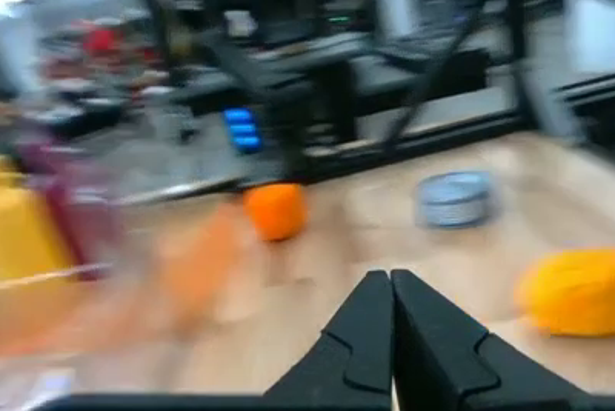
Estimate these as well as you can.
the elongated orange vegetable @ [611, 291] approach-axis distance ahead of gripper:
18 cm.
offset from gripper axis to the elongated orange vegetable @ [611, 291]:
Right: 16 cm, then down: 11 cm.
